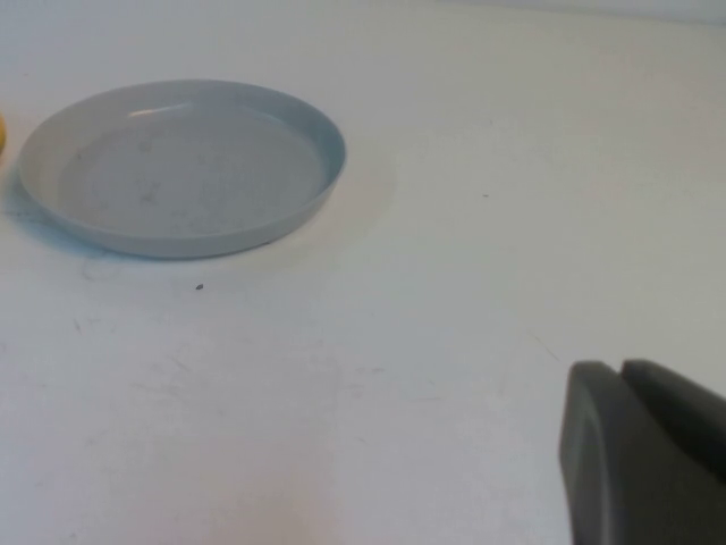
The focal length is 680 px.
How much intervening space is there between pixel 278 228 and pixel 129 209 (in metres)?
0.090

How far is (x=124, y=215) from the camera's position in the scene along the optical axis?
0.394 meters

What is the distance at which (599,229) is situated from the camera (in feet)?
1.418

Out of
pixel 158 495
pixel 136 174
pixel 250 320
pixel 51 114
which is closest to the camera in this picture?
pixel 158 495

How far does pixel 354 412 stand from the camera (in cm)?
30.1

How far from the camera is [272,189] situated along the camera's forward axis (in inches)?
16.91

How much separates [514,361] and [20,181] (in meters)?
0.307

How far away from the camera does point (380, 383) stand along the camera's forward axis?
0.316m

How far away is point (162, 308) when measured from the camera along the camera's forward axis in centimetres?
34.0

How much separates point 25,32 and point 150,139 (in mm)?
221

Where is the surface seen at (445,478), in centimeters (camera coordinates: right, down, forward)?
(3.7, 8.1, 27.9)

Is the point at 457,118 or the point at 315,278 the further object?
the point at 457,118

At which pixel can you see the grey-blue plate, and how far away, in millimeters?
(183,165), 441 millimeters

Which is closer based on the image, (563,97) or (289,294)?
(289,294)

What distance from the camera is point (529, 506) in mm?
273

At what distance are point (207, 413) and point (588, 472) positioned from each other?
213 millimetres

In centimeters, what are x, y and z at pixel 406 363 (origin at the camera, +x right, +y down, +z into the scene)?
(2.6, 4.0, 32.7)

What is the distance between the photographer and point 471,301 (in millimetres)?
367
